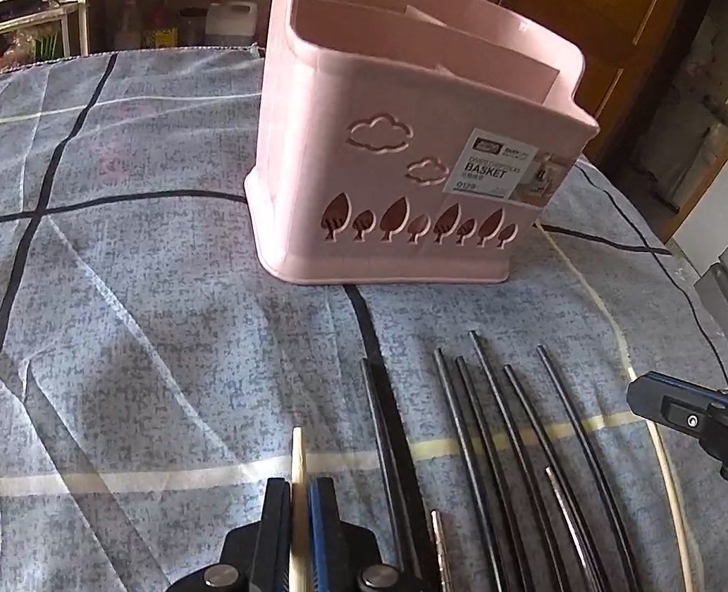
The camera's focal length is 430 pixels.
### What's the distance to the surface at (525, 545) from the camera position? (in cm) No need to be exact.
14 cm

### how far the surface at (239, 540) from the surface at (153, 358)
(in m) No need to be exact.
0.09 m

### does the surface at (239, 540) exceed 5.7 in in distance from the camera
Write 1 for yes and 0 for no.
0

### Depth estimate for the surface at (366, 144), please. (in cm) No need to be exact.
16 cm

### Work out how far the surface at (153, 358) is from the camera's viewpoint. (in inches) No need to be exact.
6 in

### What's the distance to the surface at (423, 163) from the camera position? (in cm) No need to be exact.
18 cm

